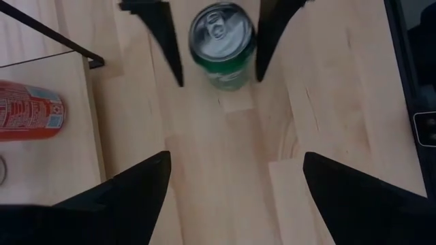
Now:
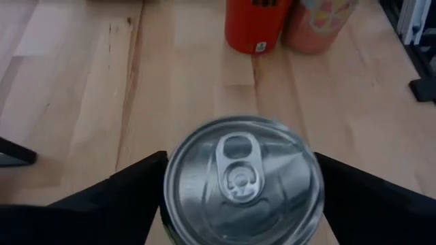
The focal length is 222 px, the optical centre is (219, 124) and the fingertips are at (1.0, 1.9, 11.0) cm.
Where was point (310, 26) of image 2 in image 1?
out of view
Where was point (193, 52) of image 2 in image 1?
out of view
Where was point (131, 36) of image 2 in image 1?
out of view
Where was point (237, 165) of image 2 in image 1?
[216, 26]
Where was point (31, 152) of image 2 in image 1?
[100, 57]
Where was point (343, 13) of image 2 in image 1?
out of view
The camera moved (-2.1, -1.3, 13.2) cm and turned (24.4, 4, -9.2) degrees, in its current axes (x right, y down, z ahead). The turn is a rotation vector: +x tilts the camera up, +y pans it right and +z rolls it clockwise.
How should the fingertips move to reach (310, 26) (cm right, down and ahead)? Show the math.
In image 1: out of view, so can't triangulate
Depth ≈ 22.7 cm
Right of the camera ≈ 9.5 cm
Down from the camera ≈ -10.2 cm
From the fingertips = (right, down, depth) - fingertips = (9.5, -10.2, 22.7) - (1.0, 1.9, 11.0) = (8.5, -12.1, 11.7) cm
If I closed now, would that point be between the fingertips? no
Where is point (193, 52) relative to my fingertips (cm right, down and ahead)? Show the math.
In image 1: out of view, so can't triangulate
Depth ≈ 26.1 cm
Right of the camera = (x - centre x) · depth / focal length = (193 - 219) · 26.1 / 222 = -3.1 cm
Down from the camera = (y - centre y) · depth / focal length = (52 - 124) · 26.1 / 222 = -8.5 cm
From the fingertips = (right, down, depth) - fingertips = (-3.1, -8.5, 26.1) - (1.0, 1.9, 11.0) = (-4.1, -10.4, 15.1) cm
If I closed now, would that point be between the fingertips? no
